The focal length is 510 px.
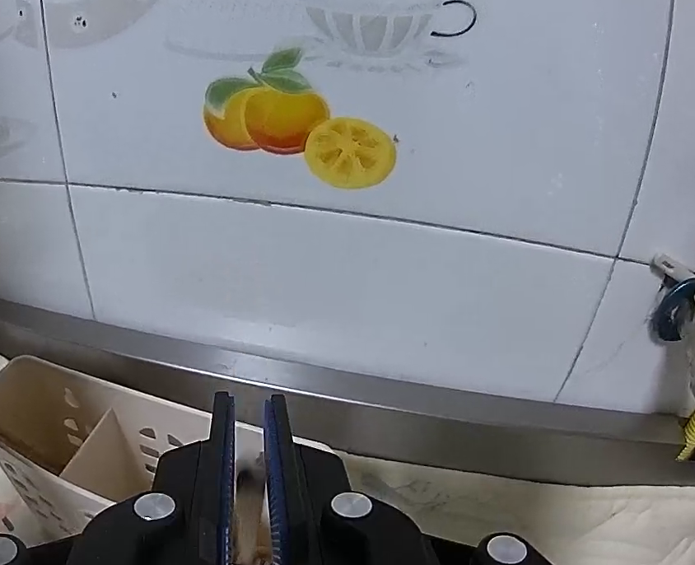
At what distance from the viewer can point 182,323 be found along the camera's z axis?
32.6cm

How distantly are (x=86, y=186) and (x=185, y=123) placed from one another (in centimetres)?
8.5

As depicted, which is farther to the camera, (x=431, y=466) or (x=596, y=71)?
(x=431, y=466)

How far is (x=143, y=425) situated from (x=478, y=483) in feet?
0.72

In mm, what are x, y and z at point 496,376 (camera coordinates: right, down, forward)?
(96, 59, 311)

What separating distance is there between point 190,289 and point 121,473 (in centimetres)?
12.5

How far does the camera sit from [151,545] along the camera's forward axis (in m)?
0.07

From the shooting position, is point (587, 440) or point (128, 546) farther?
point (587, 440)

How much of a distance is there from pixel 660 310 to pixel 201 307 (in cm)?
28.7

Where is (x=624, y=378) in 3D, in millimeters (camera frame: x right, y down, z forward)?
(187, 61, 297)

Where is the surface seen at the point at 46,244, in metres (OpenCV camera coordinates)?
(-0.207, -0.027, 0.308)

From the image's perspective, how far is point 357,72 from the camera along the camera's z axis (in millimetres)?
225

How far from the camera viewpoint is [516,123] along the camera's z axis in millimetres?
227

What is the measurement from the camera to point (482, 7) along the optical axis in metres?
0.20

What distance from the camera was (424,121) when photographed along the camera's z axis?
23.4 cm

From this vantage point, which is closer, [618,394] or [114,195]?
[114,195]

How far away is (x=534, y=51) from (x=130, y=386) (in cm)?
31.8

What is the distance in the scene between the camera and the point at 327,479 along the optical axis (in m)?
0.09

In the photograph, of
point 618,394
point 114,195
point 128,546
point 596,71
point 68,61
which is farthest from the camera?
point 618,394

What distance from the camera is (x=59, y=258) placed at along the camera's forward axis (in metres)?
0.31

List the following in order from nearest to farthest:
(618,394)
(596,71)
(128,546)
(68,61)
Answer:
(128,546), (596,71), (68,61), (618,394)

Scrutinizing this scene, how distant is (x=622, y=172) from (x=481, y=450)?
0.620 feet

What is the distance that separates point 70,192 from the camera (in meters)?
0.28
